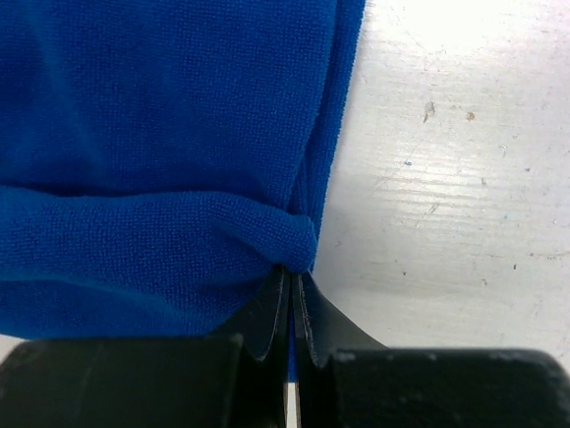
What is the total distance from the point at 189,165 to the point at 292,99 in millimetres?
45

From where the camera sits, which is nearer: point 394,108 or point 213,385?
point 213,385

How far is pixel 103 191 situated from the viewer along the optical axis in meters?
0.151

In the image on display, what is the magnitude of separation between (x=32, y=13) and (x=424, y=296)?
0.181m

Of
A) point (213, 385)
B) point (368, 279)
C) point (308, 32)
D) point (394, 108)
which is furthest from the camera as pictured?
point (368, 279)

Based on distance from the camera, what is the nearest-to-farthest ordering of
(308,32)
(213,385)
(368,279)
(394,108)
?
(213,385) < (308,32) < (394,108) < (368,279)

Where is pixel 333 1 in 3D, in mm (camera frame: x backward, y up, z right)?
(-118, 65, 15)

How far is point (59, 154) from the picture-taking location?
0.486ft

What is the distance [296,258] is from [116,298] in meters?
0.077

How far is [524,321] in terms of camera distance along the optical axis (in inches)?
6.64

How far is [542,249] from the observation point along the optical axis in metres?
0.155

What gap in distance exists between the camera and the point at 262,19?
4.75 inches

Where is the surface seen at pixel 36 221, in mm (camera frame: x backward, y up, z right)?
(-133, -3, -85)

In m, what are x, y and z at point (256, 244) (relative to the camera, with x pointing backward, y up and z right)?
(-0.133, -0.011, -0.010)

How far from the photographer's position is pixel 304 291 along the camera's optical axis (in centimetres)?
11.0

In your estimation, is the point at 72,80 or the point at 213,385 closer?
the point at 213,385

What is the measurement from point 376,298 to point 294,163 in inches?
3.01

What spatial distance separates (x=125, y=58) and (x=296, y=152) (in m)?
0.065

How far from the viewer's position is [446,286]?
0.543 ft

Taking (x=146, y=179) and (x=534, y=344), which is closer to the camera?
(x=146, y=179)

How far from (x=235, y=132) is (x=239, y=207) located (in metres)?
0.025

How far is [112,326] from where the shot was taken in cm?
16.1

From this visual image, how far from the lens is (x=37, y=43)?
13.6 centimetres
